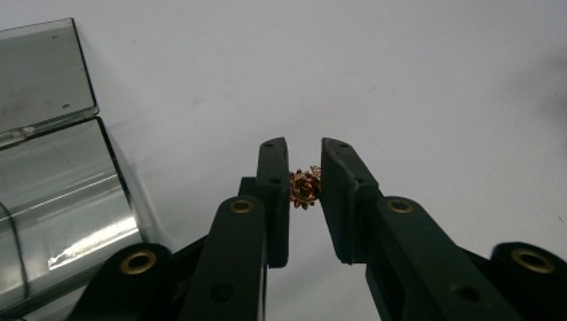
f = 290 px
| small gold-coloured flower-shaped bead pixel | (304, 187) |
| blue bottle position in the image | not in view |
